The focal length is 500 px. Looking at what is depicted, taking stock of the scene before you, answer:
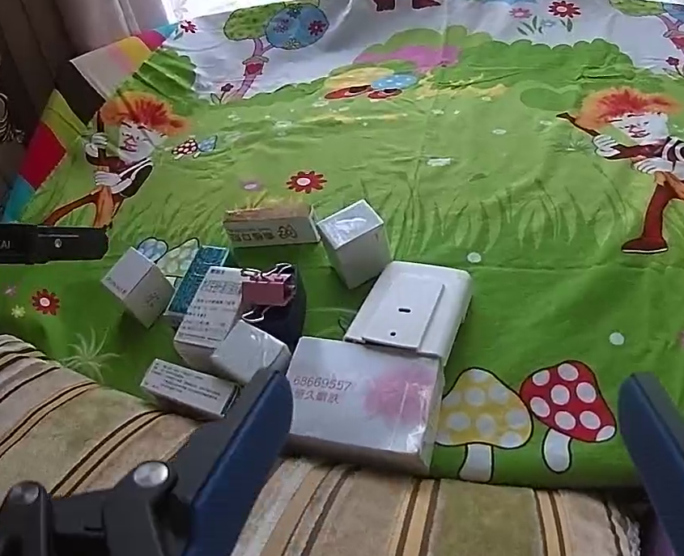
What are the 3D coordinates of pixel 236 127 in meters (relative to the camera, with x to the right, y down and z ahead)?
(-0.134, -0.179, 0.582)

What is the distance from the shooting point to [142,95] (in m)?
0.621

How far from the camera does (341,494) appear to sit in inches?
8.88

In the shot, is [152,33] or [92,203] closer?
[92,203]

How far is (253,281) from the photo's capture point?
0.332 meters

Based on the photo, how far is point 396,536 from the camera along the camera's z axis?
19.6 centimetres

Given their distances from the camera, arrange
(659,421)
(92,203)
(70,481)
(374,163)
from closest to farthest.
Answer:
(659,421) → (70,481) → (374,163) → (92,203)

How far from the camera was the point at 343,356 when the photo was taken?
29.0 cm

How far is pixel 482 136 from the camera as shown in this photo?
457mm

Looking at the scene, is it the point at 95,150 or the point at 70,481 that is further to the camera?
the point at 95,150

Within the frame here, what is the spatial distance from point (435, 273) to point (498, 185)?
5.05 inches

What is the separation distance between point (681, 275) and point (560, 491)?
0.183 metres

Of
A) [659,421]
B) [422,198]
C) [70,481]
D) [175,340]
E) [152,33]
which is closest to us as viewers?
[659,421]

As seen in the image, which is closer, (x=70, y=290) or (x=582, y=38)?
(x=70, y=290)

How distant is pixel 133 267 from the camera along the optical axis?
0.377 metres

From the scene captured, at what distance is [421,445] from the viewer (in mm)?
242

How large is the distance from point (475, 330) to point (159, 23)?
70.7 cm

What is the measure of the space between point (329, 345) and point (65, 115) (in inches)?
19.12

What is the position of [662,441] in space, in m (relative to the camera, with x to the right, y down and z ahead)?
(0.061, 0.034, 0.079)

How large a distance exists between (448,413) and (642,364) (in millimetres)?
126

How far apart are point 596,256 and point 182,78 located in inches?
23.88

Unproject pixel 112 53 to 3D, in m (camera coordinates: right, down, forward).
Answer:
(-0.341, -0.299, 0.599)

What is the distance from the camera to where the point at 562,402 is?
0.884ft
